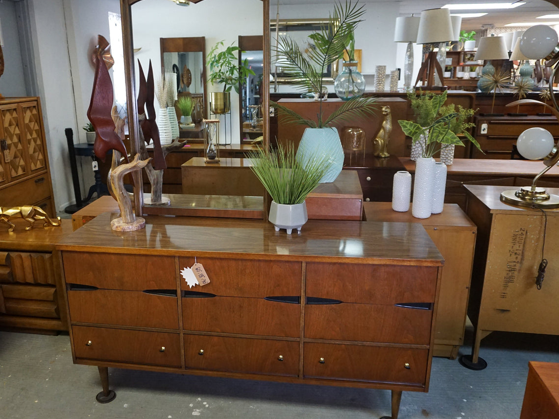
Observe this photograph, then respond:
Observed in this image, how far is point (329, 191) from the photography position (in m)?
2.16

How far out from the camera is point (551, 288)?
2259 mm

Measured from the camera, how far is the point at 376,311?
178cm

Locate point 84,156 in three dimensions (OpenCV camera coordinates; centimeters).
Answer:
(-219, -60, 502)

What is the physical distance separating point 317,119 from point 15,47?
10.1 feet

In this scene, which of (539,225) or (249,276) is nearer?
(249,276)

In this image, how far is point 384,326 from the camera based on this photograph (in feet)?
5.89

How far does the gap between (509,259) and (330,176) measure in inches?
36.2

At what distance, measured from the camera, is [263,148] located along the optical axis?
6.67 feet

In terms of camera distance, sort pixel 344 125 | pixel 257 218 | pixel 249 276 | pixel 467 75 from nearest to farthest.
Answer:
pixel 249 276 < pixel 257 218 < pixel 344 125 < pixel 467 75

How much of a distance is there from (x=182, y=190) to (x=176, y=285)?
55.7 inches

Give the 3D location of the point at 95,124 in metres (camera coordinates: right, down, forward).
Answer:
(-0.77, -0.36, 1.89)

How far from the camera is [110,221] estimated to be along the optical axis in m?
2.10

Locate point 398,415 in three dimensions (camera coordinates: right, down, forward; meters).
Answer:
(0.51, 0.89, 2.02)

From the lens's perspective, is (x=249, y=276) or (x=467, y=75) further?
(x=467, y=75)

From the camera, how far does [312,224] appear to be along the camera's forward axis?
6.86 feet

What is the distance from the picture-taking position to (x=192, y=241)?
186 centimetres

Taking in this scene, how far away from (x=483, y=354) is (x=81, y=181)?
4.40 m

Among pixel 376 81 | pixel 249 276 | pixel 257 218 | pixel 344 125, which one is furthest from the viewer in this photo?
pixel 376 81

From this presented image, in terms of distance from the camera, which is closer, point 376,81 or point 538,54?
point 538,54

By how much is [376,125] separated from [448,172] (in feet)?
1.89

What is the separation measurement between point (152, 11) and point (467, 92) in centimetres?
328

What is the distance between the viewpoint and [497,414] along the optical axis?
2054 mm
